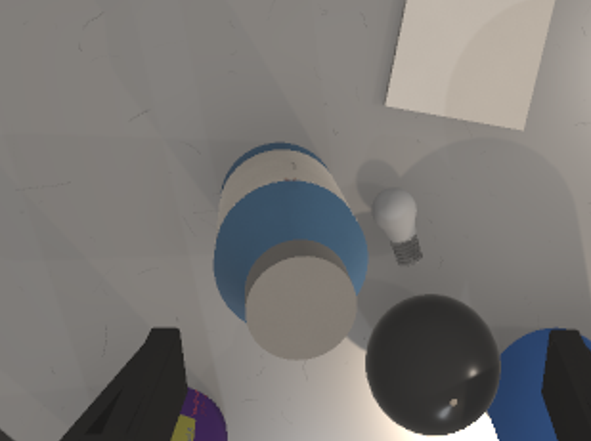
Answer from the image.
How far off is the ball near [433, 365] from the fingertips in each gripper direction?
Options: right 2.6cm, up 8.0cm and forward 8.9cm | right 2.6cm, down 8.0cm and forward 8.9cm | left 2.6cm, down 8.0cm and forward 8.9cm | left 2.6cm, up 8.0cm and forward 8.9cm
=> right 2.6cm, down 8.0cm and forward 8.9cm
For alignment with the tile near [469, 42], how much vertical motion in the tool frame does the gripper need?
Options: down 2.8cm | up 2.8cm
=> up 2.8cm
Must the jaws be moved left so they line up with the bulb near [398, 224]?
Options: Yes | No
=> No
